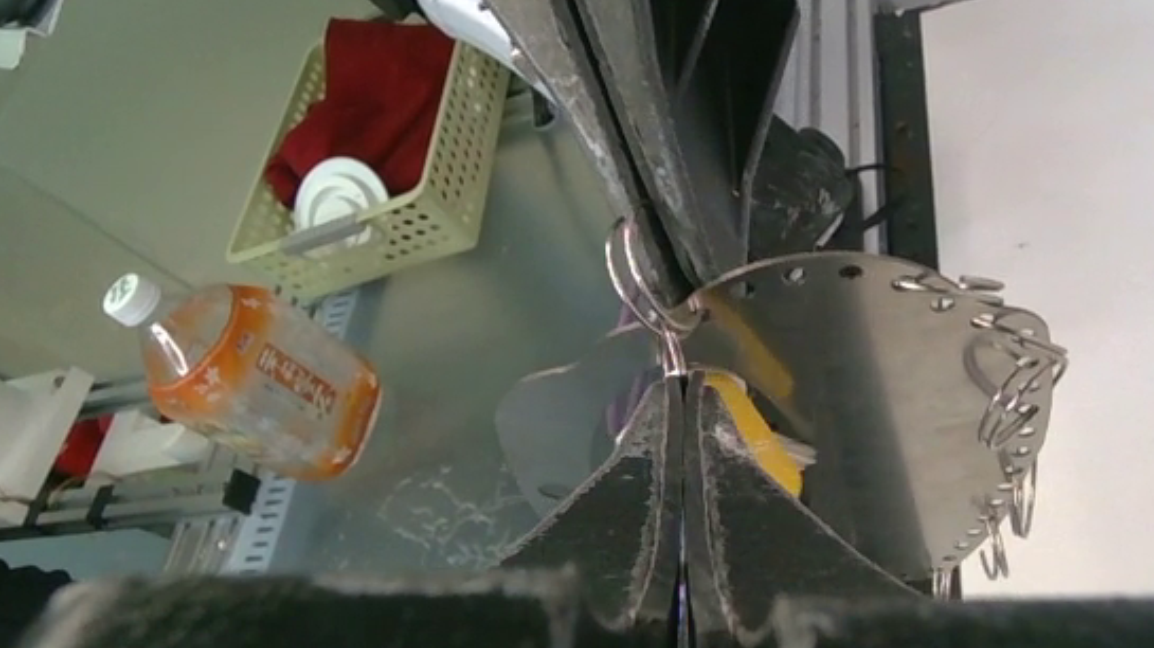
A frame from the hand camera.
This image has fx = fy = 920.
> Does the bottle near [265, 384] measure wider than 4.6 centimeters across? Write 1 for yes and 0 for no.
1
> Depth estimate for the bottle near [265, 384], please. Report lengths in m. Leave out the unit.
0.610
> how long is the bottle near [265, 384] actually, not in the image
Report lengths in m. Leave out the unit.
0.198
